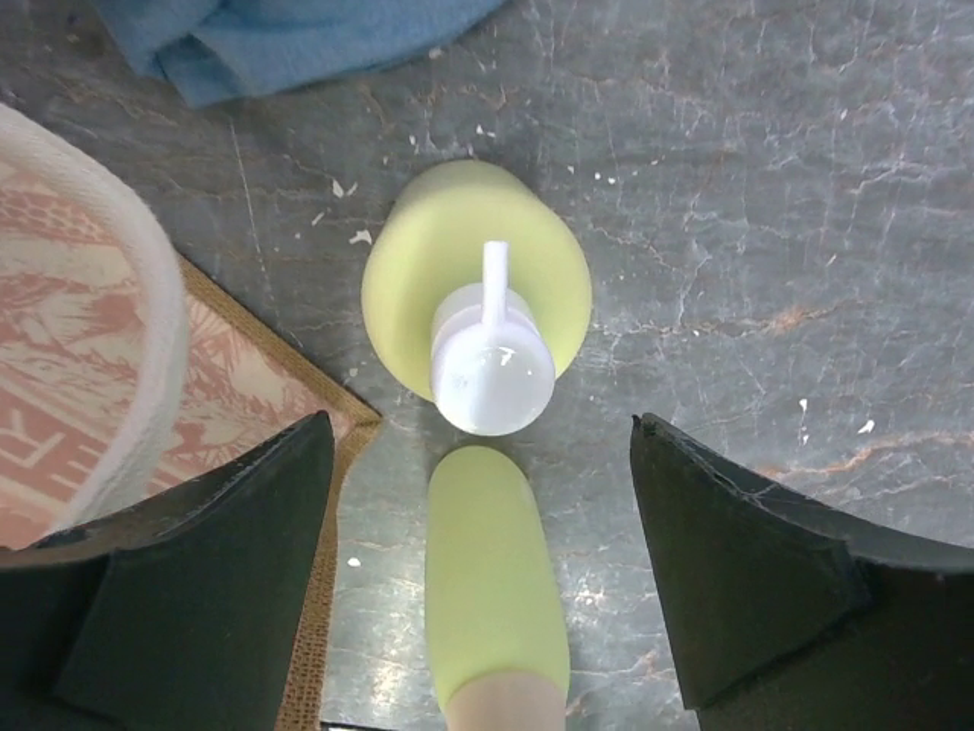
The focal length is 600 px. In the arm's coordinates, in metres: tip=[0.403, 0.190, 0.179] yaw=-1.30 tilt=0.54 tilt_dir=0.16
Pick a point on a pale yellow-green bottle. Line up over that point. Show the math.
Pale yellow-green bottle: pixel (464, 206)
Where the gripper would land: (479, 432)
Offset right in the image ≈ -0.002 m
Offset up in the image ≈ 0.050 m
Image right, in the arm's axes = (cos(yaw), sin(yaw)) = (cos(-1.30), sin(-1.30)) = (0.267, -0.964)
Image up, in the arm's axes = (-sin(yaw), cos(yaw)) = (0.964, 0.267)
Move = offset right * image right + offset up * image up = -0.002 * (0.267, -0.964) + 0.050 * (0.964, 0.267) = (0.048, 0.015) m
New position = tip + move = (0.403, 0.190) + (0.048, 0.015) = (0.451, 0.205) m
Distance to move = sqrt(0.048^2 + 0.015^2) = 0.050 m
Lined up to begin with (within 0.02 m)? 0.050 >= 0.02, so no
